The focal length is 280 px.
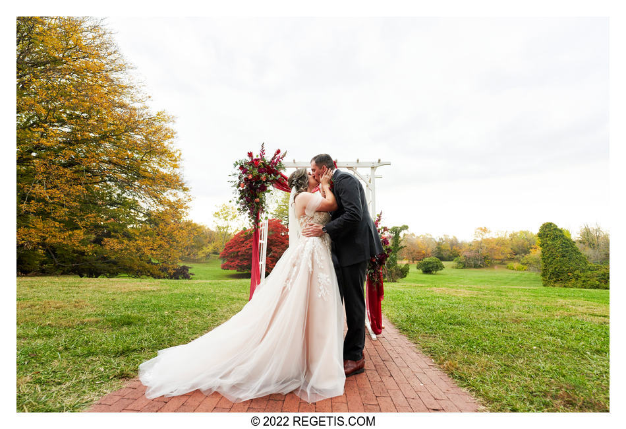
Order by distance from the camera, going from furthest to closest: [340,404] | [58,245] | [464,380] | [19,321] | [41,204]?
[58,245], [41,204], [19,321], [464,380], [340,404]

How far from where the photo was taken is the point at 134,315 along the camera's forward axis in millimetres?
4855

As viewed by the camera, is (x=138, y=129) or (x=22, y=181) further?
(x=138, y=129)

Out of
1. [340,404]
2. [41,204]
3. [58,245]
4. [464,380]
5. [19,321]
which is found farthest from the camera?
[58,245]

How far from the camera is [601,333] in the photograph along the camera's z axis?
400 cm

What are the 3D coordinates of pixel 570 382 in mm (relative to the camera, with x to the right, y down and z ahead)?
(2329, 1514, 2504)

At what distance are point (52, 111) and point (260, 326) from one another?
9636 millimetres

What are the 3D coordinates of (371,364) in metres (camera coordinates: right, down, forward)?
(0.64, 1.64, 3.04)

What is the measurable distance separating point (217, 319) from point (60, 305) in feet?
10.8

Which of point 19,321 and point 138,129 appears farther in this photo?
point 138,129

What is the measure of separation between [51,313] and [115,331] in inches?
78.8

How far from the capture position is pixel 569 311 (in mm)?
5617

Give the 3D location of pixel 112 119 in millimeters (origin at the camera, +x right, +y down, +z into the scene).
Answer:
(-6670, -3143, 9219)

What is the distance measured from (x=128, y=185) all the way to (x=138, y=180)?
38cm

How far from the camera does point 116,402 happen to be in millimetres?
2158

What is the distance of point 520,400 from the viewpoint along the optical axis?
2229 mm

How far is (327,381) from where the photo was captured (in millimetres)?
2328

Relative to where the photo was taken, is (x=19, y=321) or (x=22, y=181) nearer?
(x=19, y=321)

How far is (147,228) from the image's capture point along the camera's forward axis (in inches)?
432

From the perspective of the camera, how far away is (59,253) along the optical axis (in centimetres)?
1045

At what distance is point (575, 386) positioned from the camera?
245cm

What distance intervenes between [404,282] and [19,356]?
12.5 metres

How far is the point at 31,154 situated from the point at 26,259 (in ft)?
12.3
